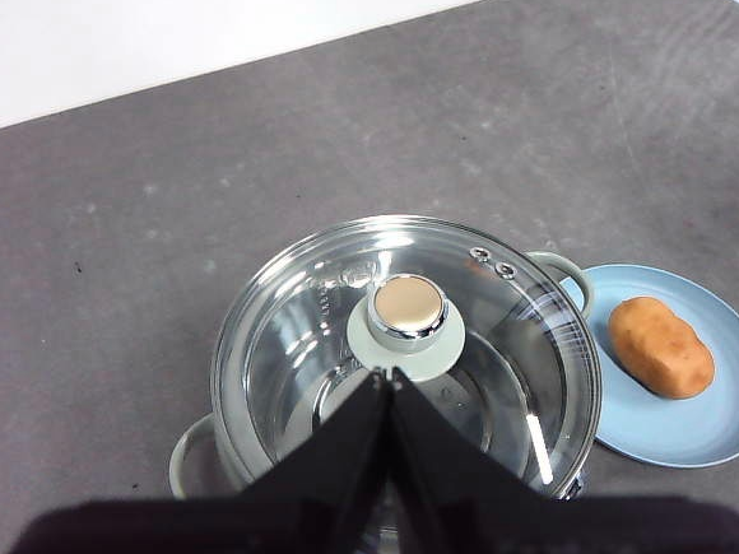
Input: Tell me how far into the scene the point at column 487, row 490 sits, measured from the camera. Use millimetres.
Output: 79 millimetres
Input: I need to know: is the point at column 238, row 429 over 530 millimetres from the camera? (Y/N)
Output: N
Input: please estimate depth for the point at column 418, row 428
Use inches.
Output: 3.9 inches
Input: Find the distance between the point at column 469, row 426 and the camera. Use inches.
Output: 16.2 inches
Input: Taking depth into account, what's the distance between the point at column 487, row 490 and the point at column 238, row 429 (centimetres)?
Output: 28.9 centimetres
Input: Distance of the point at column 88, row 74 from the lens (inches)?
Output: 29.2 inches
